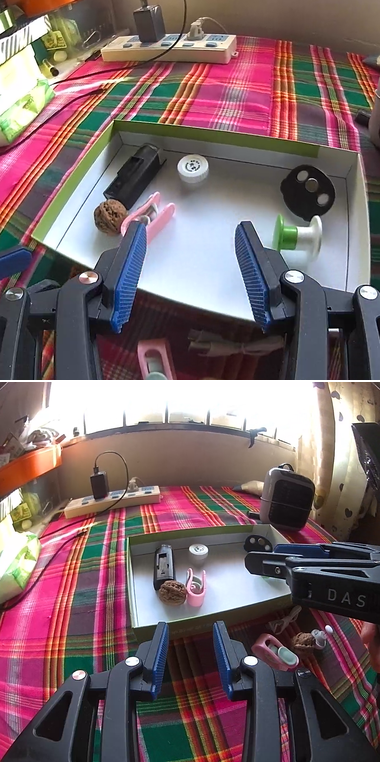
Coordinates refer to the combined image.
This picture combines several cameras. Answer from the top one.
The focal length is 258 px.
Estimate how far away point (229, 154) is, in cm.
23.6
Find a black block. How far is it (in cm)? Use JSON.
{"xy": [134, 176], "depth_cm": 21.9}
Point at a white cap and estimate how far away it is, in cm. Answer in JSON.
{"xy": [193, 169], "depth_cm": 21.7}
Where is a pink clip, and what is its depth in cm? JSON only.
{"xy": [155, 213], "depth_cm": 20.1}
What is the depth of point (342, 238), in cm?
17.1
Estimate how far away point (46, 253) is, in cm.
19.7
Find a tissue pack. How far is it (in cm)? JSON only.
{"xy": [17, 111], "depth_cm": 32.0}
